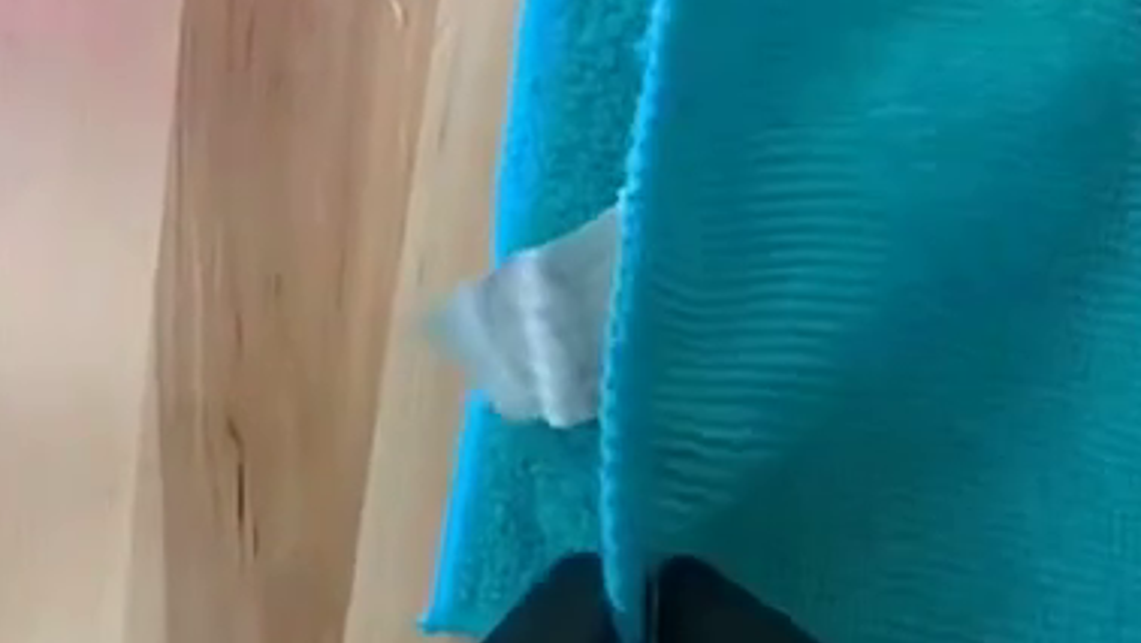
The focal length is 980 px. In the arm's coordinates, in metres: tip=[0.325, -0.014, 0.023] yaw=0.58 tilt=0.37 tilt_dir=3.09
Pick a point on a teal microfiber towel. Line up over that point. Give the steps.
Teal microfiber towel: pixel (1064, 363)
Where the gripper would land: (694, 541)
Error right in the picture ~ 0.044 m
Error up in the picture ~ 0.026 m
Picture right, in the arm's axes = (cos(yaw), sin(yaw)) = (cos(0.58), sin(0.58)) = (0.836, 0.548)
Picture up, in the arm's axes = (-sin(yaw), cos(yaw)) = (-0.548, 0.836)
Move = error right * picture right + error up * picture up = 0.044 * (0.836, 0.548) + 0.026 * (-0.548, 0.836) = (0.023, 0.046) m
New position = tip + move = (0.325, -0.014) + (0.023, 0.046) = (0.348, 0.032) m
Length of the move = sqrt(0.023**2 + 0.046**2) = 0.051 m
Already lined up (within 0.02 m)? 0.051 >= 0.02, so no
